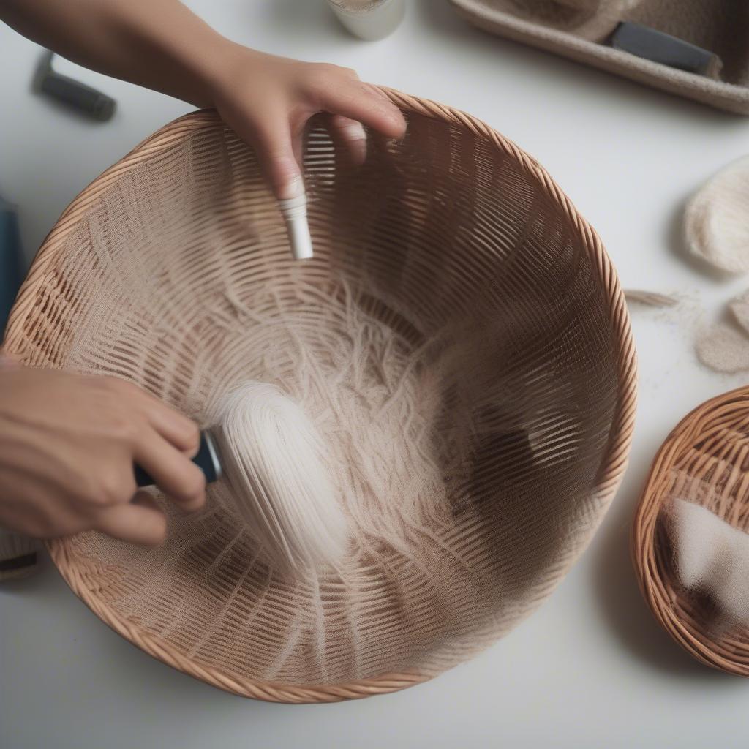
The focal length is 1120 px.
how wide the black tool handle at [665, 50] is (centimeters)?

My estimate is 2.3 cm.

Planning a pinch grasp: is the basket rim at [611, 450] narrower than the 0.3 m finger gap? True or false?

false

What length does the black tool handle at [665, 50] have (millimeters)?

About 87 mm, I think.

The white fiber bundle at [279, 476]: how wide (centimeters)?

7.0 cm

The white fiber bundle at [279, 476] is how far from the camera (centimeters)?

Roughly 79.2 cm from the viewpoint.

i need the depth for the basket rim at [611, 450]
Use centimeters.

Its depth is about 72.8 cm.

